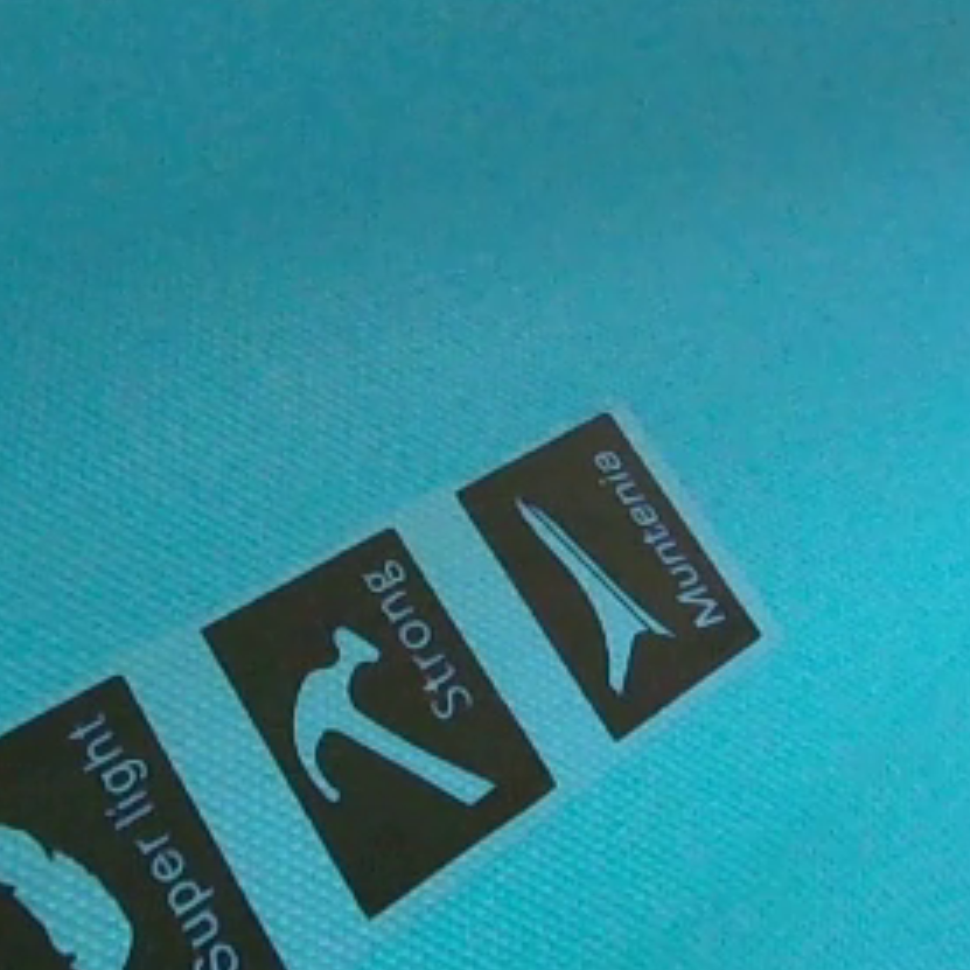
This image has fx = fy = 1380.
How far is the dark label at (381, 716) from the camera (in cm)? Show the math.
Real span ≈ 2.7 cm
Edges: (301, 579), (460, 851)
Apparent span = √((460 - 301)² + (851 - 579)²) = 315 px
Depth = focal length · real span / apparent span = 1380 · 2.7 / 315 = 11.8 cm
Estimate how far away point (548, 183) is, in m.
0.154
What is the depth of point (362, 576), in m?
0.124
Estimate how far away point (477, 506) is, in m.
0.132
